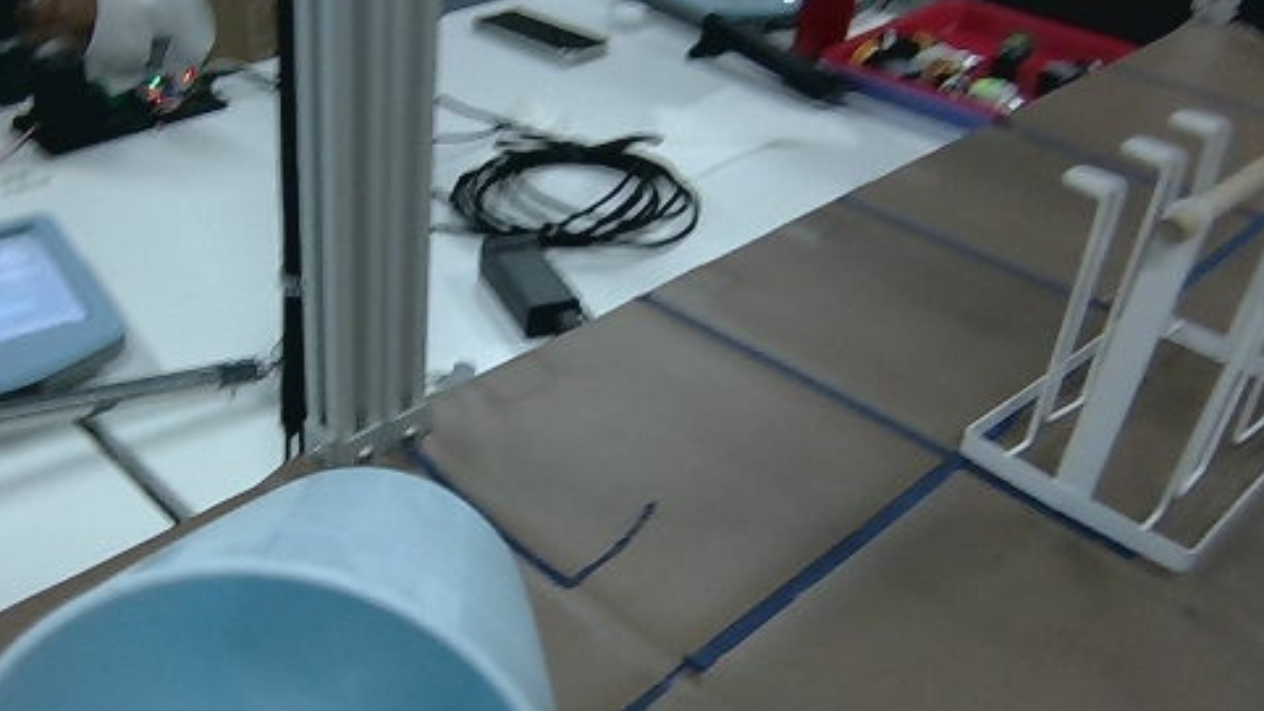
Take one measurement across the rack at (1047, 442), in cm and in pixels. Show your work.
True size ≈ 19.5 cm
Edges: (1101, 531), (1240, 169)
Size in pixels = √((1240 - 1101)² + (531 - 169)²) = 388 px
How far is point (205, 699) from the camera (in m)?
0.201
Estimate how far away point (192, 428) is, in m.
0.815
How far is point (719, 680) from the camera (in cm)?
55.4
